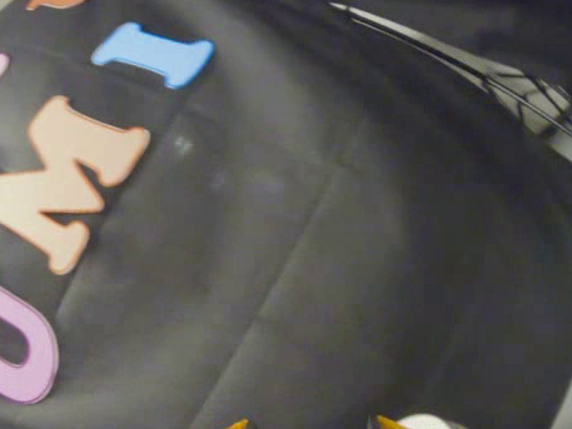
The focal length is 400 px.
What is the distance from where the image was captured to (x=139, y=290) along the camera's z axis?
26.71 inches

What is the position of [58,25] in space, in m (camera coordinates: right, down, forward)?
(-0.619, -0.592, 0.832)

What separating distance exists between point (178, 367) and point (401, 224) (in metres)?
0.481

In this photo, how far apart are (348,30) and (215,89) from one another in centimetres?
35.9

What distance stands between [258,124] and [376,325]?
468 mm

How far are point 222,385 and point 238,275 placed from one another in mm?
222

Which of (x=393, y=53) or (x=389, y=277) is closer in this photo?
(x=389, y=277)

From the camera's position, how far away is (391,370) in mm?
616

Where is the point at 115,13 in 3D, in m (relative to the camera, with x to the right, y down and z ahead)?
(-0.446, -0.602, 0.844)

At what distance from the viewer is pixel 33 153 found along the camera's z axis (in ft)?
2.464

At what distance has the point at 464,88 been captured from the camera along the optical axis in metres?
0.844

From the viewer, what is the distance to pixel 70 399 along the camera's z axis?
631mm

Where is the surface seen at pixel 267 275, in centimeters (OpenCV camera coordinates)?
(-3.2, 11.8, 67.1)

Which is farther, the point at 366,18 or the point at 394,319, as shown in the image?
the point at 366,18

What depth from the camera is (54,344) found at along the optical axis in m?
0.658

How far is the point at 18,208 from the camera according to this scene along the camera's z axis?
0.721m

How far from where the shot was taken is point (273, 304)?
2.152 ft

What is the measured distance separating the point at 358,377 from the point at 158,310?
0.371 m

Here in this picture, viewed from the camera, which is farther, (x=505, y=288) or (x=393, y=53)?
(x=393, y=53)

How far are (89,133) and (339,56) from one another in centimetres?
55.2

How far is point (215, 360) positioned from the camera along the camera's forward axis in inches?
25.04
